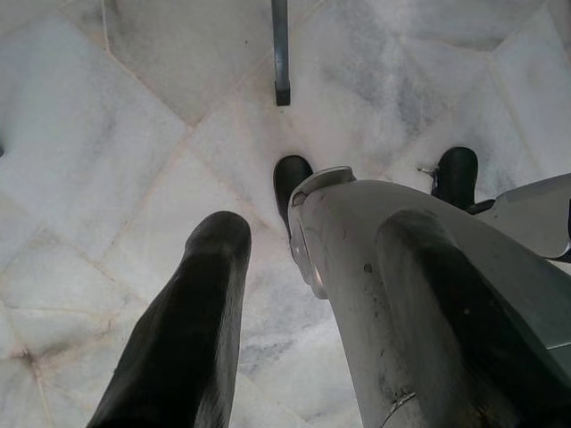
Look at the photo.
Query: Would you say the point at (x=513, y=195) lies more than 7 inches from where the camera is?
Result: Yes.
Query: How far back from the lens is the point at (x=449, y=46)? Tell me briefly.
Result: 22.6 inches or so.
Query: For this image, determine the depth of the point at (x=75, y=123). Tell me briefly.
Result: That's 22.1 inches.
